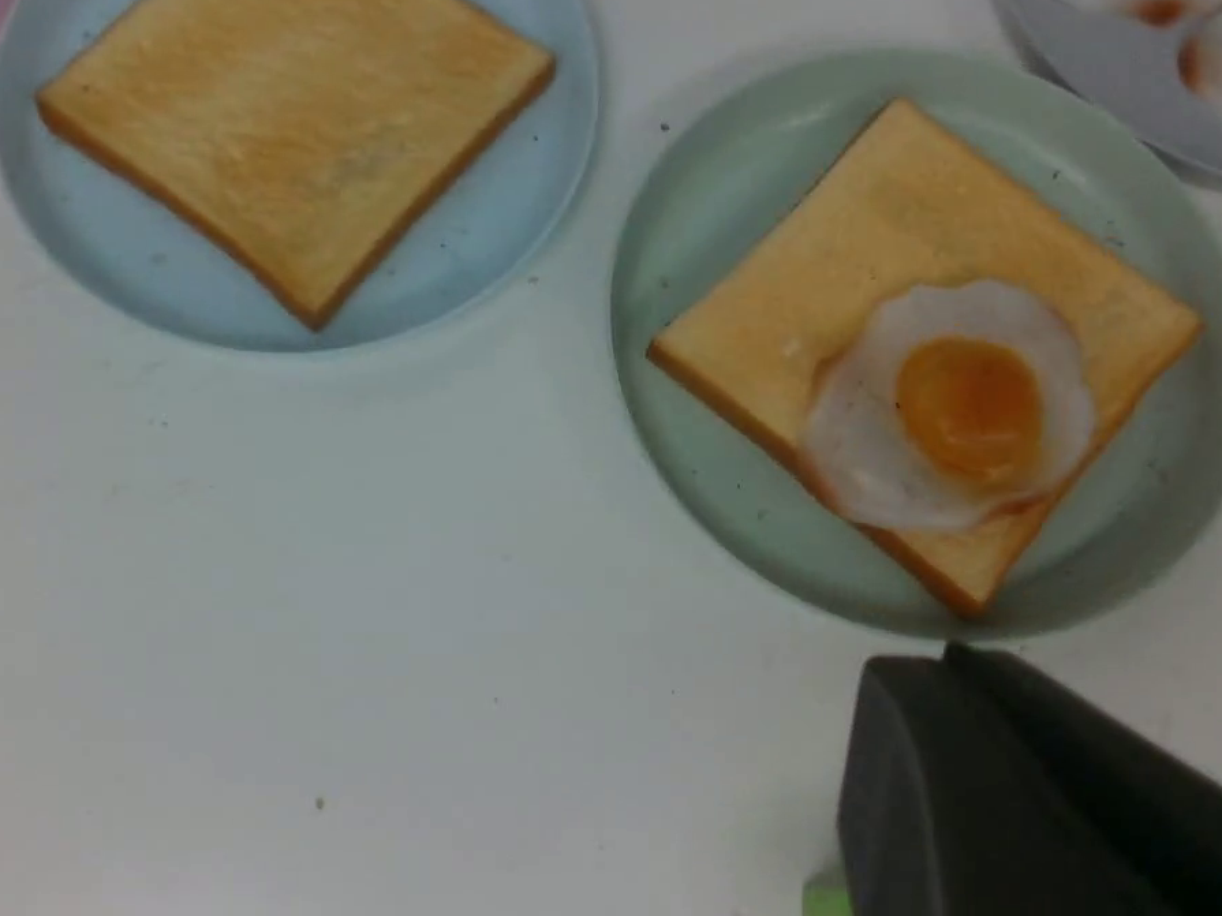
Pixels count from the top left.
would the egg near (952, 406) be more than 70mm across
Yes

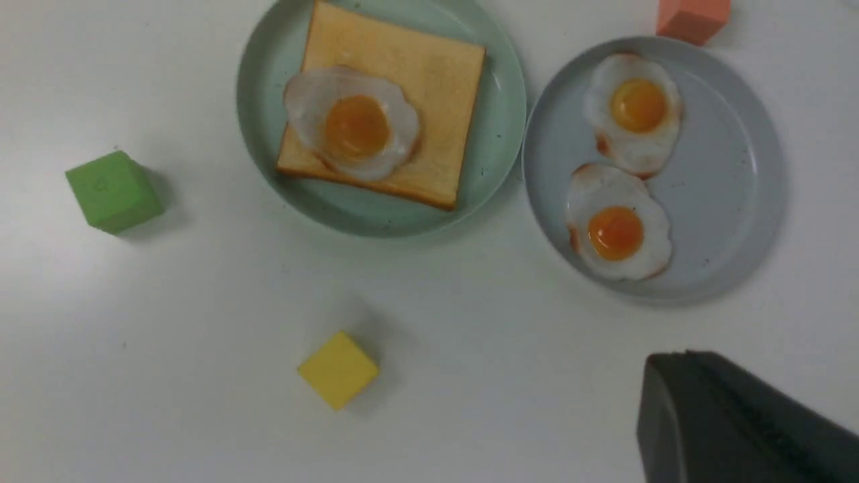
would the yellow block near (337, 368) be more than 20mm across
Yes

